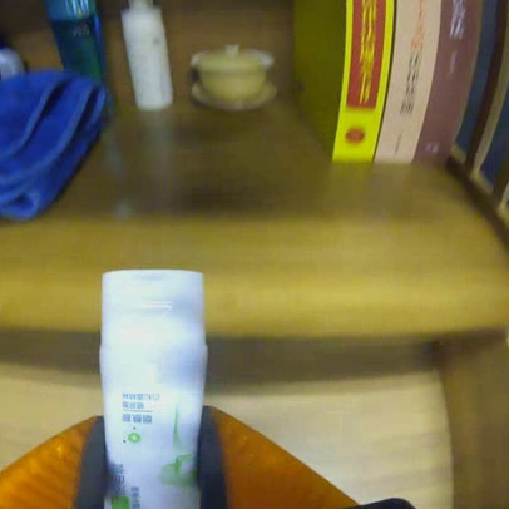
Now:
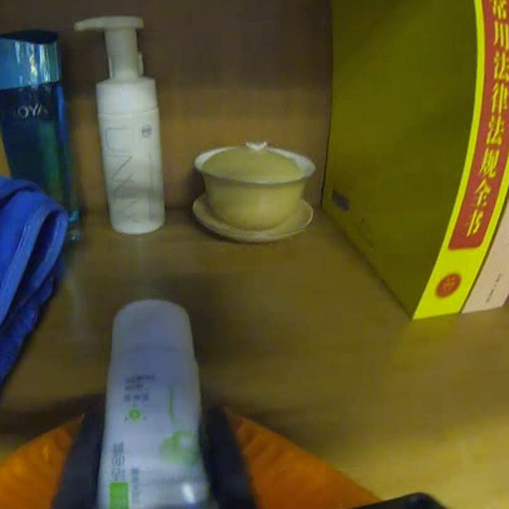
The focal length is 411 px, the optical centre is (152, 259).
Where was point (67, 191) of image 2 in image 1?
[104, 81]
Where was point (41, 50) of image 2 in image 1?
out of view
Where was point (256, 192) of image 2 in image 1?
[233, 78]
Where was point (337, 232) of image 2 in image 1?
[294, 104]
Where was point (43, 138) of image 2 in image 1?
[86, 49]
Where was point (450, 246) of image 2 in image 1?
[347, 106]
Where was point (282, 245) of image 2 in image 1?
[254, 112]
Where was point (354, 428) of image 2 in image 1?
[273, 207]
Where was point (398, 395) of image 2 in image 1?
[307, 195]
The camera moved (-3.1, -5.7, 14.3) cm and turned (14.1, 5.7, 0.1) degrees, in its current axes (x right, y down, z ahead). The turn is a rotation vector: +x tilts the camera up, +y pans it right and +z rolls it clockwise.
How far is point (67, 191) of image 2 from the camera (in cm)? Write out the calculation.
Match in image 1: (104, 81)
Lens distortion: too large to triangulate
Depth: about 30.2 cm
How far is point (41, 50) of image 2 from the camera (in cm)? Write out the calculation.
Match in image 1: out of view, so can't triangulate
Depth: about 22.9 cm
